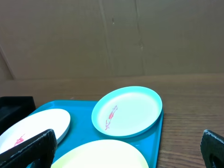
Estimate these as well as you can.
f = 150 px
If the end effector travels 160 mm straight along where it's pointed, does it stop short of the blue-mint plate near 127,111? yes
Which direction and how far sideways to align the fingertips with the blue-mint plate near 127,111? To be in line with the blue-mint plate near 127,111, the fingertips should slide 4 mm to the left.
